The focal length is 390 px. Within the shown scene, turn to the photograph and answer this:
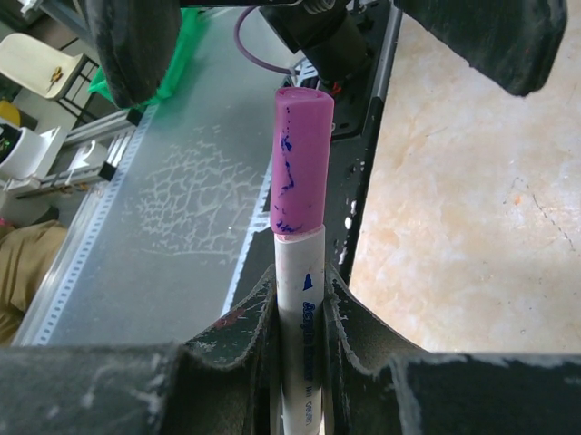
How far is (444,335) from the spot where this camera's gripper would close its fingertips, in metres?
0.165

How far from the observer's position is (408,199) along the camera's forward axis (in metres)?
0.330

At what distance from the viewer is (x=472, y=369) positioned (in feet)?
0.108

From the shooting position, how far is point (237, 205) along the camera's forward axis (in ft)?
1.505

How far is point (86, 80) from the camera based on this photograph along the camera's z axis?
3.337 meters

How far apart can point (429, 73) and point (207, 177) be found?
299 mm

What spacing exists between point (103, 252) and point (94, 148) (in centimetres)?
27.0

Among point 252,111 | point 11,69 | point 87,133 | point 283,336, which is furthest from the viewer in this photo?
point 11,69

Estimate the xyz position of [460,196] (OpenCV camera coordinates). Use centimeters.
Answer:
(13.5, -1.7, 30.2)

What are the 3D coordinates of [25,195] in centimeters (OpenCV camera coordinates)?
(-59.2, -5.0, 91.0)

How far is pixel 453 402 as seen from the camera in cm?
3.1

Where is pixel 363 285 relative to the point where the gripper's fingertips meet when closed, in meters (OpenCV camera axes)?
(0.055, 0.034, 0.172)

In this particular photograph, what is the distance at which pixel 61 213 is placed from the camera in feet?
8.878

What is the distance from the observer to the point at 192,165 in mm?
563

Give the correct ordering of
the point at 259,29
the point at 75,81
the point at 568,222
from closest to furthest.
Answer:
the point at 568,222 → the point at 259,29 → the point at 75,81

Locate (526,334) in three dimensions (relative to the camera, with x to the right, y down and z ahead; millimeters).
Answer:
(147, 73, 233)

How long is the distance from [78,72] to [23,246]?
273.9 cm

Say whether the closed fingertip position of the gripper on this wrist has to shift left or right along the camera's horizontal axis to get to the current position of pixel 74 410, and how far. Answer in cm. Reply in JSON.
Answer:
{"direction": "left", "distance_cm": 2.3}

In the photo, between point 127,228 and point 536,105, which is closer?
point 536,105

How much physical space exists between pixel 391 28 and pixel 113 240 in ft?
1.585

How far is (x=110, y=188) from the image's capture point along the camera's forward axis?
0.693m

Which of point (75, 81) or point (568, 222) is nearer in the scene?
point (568, 222)

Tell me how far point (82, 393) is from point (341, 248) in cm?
32.2

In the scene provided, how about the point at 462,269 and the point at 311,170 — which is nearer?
the point at 311,170

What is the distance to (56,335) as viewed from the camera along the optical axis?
574 mm

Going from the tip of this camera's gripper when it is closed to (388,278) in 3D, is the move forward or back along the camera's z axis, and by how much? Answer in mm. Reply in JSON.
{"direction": "forward", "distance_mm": 160}

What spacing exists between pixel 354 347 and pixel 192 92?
26.11 inches
